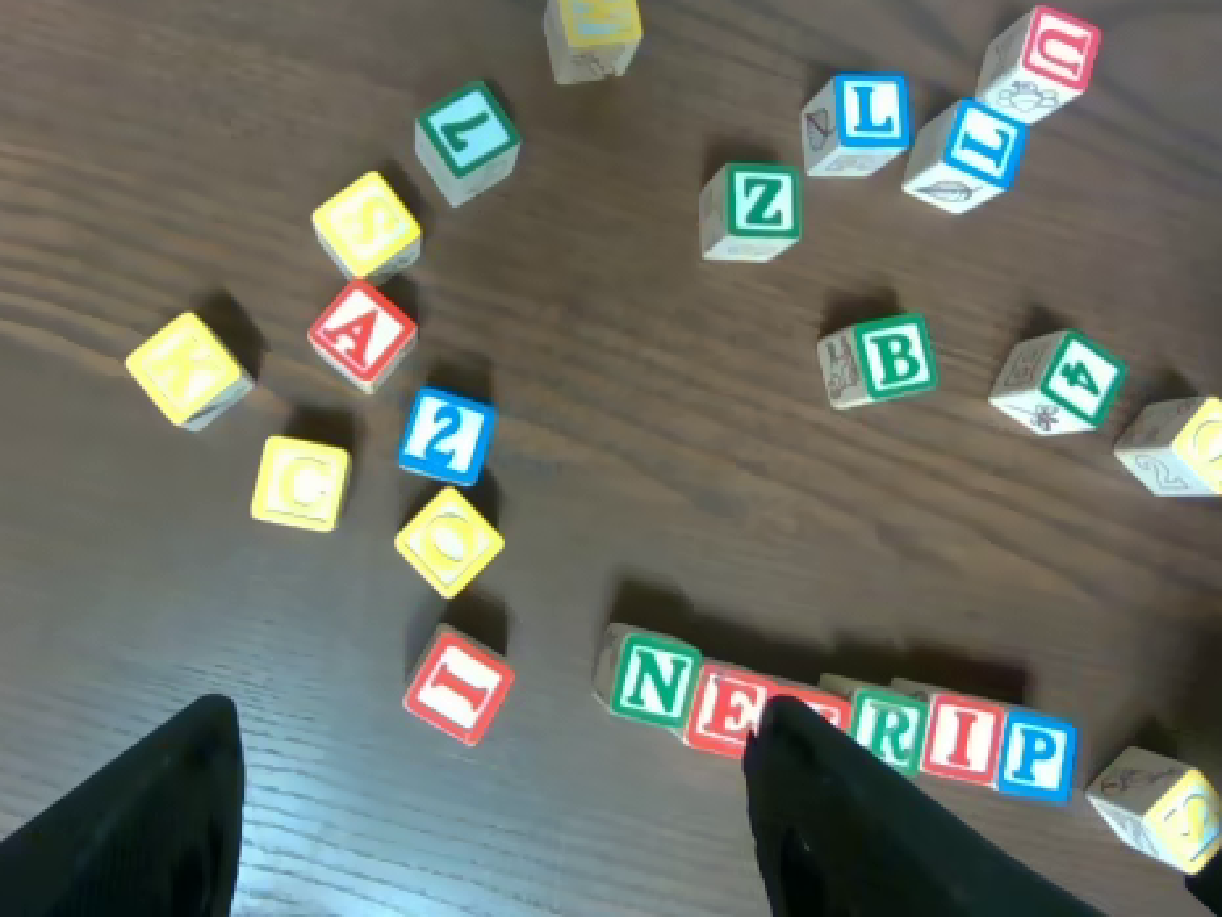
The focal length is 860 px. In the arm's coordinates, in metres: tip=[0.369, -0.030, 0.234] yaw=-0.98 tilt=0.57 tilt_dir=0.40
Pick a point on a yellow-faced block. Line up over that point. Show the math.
Yellow-faced block: at (450, 545)
Where the gripper would land: (414, 594)
Gap right in the image ≈ 0.012 m
Gap up in the image ≈ 0.020 m
Image right, in the arm's axes = (cos(yaw), sin(yaw)) = (cos(-0.98), sin(-0.98)) = (0.557, -0.830)
Image up, in the arm's axes = (-sin(yaw), cos(yaw)) = (0.830, 0.557)
Move = gap right × image right + gap up × image up = 0.012 × (0.557, -0.830) + 0.020 × (0.830, 0.557) = (0.023, 0.001) m
Target = tip + move = (0.369, -0.030) + (0.023, 0.001) = (0.392, -0.029) m
Length of the move = √(0.023² + 0.001²) = 0.023 m
Lined up to begin with (within 0.02 m)? 0.023 ≥ 0.02, so no
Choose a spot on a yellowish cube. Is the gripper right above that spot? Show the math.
Yellowish cube: at (195, 379)
Where the gripper would land: (414, 594)
Gap right in the image ≈ -0.080 m
Gap up in the image ≈ 0.079 m
Image right, in the arm's axes = (cos(yaw), sin(yaw)) = (cos(-0.98), sin(-0.98)) = (0.557, -0.830)
Image up, in the arm's axes = (-sin(yaw), cos(yaw)) = (0.830, 0.557)
Move = gap right × image right + gap up × image up = -0.080 × (0.557, -0.830) + 0.079 × (0.830, 0.557) = (0.021, 0.110) m
Target = tip + move = (0.369, -0.030) + (0.021, 0.110) = (0.390, 0.080) m
Length of the move = √(0.021² + 0.110²) = 0.112 m
Lined up (within 0.02 m)? 0.112 ≥ 0.02, so no
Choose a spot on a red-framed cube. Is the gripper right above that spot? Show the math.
Red-framed cube: at (363, 335)
Where the gripper would land: (414, 594)
Gap right in the image ≈ -0.020 m
Gap up in the image ≈ 0.095 m
Image right, in the arm's axes = (cos(yaw), sin(yaw)) = (cos(-0.98), sin(-0.98)) = (0.557, -0.830)
Image up, in the arm's axes = (-sin(yaw), cos(yaw)) = (0.830, 0.557)
Move = gap right × image right + gap up × image up = -0.020 × (0.557, -0.830) + 0.095 × (0.830, 0.557) = (0.068, 0.070) m
Target = tip + move = (0.369, -0.030) + (0.068, 0.070) = (0.437, 0.040) m
Length of the move = √(0.068² + 0.070²) = 0.098 m
Lined up (within 0.02 m)? 0.098 ≥ 0.02, so no
